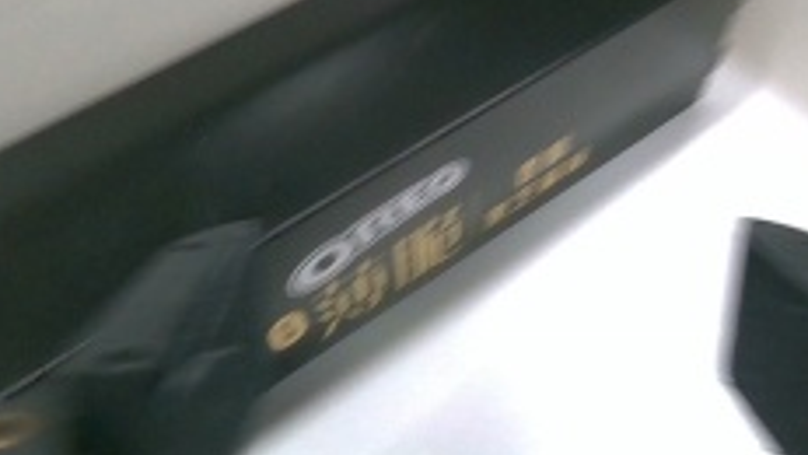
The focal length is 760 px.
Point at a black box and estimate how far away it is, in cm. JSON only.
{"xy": [404, 110], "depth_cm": 14.5}
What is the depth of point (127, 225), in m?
0.13
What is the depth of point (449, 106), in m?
0.15
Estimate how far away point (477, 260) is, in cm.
18.9
